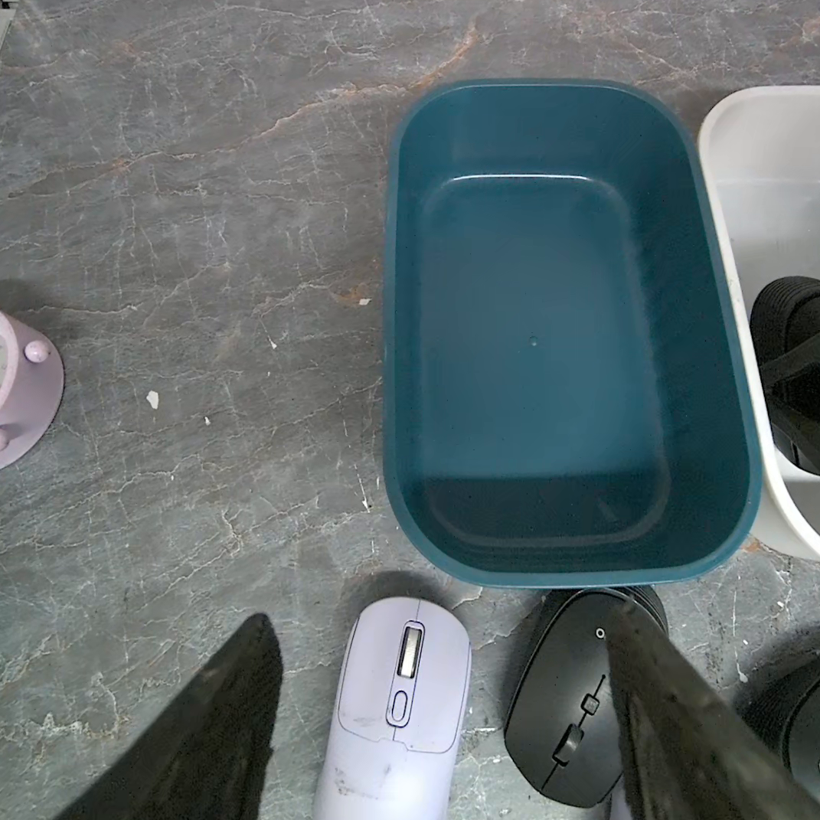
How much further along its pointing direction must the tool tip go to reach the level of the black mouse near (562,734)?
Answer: About 2.7 inches, forward only.
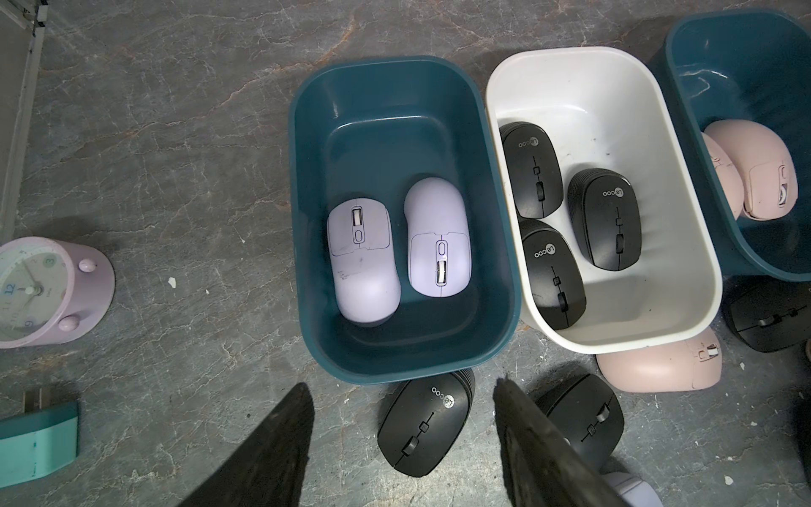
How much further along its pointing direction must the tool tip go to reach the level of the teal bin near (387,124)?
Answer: About 10.3 inches, forward only.
